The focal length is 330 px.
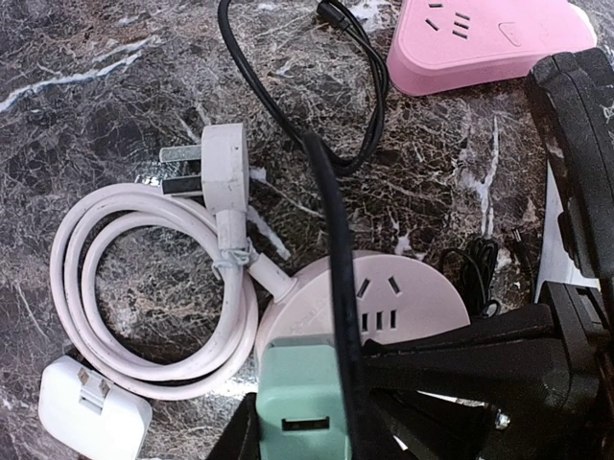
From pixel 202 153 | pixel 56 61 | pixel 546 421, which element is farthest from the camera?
pixel 56 61

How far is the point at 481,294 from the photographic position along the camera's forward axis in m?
0.156

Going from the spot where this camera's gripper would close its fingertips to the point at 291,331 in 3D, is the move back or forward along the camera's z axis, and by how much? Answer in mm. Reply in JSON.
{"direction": "forward", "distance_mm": 27}

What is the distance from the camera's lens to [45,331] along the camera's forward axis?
0.143m

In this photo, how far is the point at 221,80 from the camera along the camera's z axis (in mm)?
147

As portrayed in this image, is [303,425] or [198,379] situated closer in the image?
[303,425]

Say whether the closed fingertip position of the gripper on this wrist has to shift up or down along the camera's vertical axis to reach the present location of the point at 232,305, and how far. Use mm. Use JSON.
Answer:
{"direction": "up", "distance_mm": 25}

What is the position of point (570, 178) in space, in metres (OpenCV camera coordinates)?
(0.062, -0.012, 0.057)

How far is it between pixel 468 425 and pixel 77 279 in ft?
0.603

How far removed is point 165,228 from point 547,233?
22.0 cm

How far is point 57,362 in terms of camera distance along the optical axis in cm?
13.2

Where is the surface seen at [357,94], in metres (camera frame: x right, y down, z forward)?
(0.029, -0.069, 0.154)

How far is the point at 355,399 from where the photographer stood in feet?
0.272

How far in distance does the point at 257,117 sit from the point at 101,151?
0.082 meters

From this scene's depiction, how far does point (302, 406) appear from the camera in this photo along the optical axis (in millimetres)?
75

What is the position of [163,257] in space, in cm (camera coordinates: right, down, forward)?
(-6.5, 1.2, 14.8)

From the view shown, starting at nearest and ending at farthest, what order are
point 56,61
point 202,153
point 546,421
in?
point 546,421 < point 202,153 < point 56,61

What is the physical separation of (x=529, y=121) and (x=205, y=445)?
0.904 feet

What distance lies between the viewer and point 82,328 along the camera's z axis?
0.137 m

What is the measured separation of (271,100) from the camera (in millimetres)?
149

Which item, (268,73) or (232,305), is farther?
(268,73)

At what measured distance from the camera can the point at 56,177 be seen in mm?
140

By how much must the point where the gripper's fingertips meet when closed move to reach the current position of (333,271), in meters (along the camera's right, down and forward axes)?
(0.010, -0.039, 0.029)

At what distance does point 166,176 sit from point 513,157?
0.193 metres

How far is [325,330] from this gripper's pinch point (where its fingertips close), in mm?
34

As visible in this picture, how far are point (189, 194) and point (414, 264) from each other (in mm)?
94

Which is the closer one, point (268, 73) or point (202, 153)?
point (202, 153)
